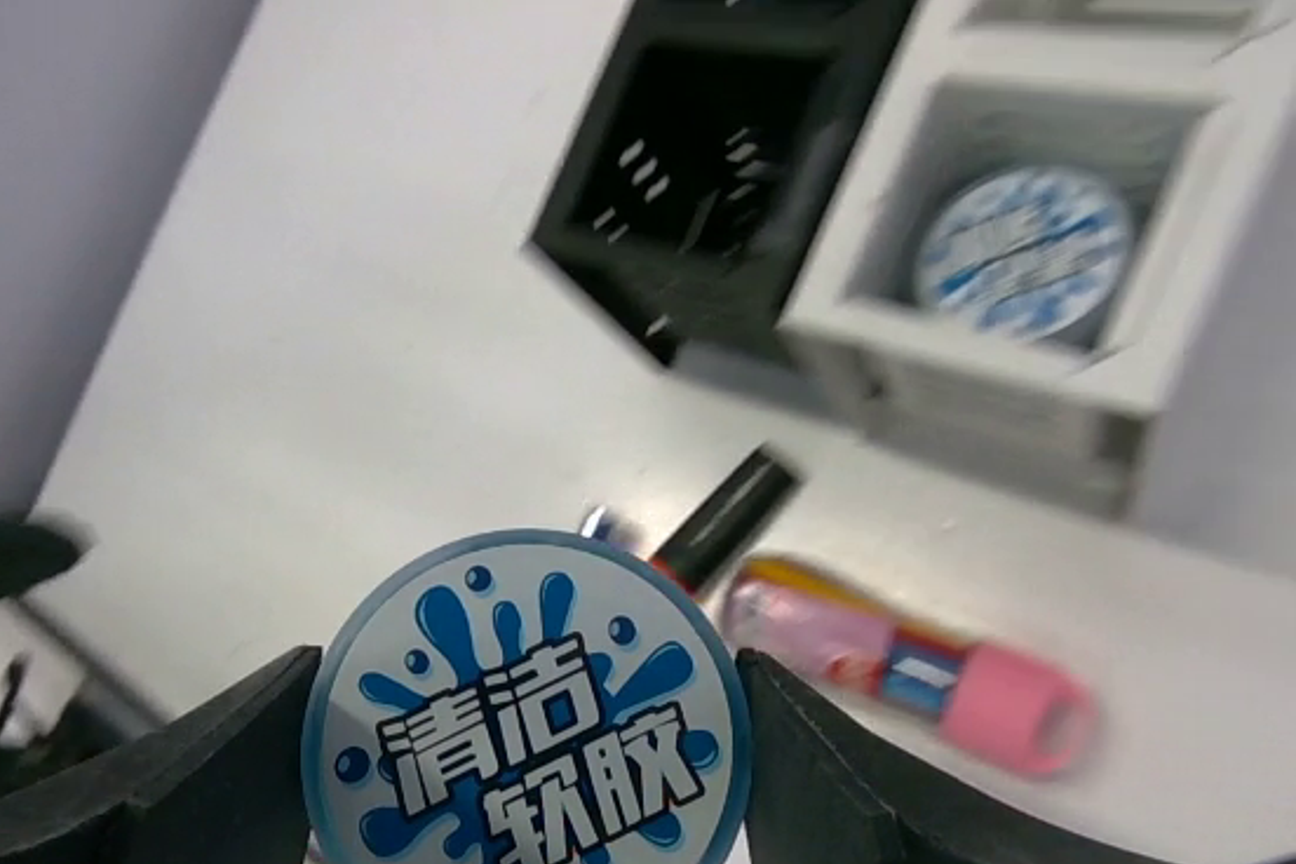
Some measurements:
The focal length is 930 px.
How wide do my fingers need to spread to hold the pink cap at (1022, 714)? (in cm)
roughly 5.1 cm

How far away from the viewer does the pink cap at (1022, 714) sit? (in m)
roughly 0.313 m

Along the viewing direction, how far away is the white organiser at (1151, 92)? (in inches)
roughly 9.8 in

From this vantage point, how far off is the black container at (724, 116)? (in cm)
roughly 36.2 cm

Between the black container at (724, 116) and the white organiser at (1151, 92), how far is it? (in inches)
roughly 6.2 in

